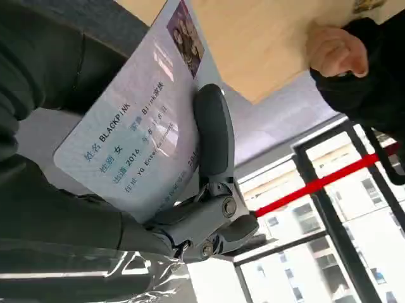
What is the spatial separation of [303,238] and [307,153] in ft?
3.559

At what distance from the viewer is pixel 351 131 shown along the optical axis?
323.3 cm

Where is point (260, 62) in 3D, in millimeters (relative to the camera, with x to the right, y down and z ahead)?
(105, -160, 486)

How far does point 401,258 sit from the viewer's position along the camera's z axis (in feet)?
8.997

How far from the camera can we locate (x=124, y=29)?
1209 mm

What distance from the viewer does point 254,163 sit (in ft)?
11.773

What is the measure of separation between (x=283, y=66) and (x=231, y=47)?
152 mm

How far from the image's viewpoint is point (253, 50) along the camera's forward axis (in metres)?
0.450

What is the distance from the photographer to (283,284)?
341.8cm

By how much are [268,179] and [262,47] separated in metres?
3.464

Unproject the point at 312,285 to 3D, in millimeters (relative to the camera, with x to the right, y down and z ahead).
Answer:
(1320, 1617, 3225)

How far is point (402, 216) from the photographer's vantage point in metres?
2.784

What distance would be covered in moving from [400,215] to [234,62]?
3.195 meters

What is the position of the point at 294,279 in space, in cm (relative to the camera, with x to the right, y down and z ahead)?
(114.8, 159.7, 335.4)

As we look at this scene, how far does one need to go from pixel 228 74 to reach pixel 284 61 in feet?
0.378

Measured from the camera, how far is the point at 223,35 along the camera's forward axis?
396mm

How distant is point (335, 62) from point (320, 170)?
10.765ft

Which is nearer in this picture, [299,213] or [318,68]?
[318,68]

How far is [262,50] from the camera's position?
45.7 centimetres

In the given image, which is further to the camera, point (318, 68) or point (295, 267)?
point (295, 267)
